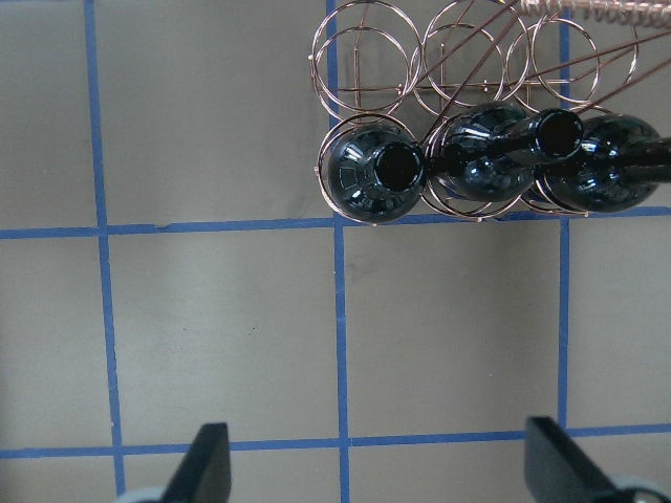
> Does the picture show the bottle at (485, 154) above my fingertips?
yes
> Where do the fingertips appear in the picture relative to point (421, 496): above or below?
above
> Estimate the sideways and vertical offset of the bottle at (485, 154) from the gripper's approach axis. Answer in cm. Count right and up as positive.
(8.5, 10.7)
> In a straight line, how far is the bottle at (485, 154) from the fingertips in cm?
21.7
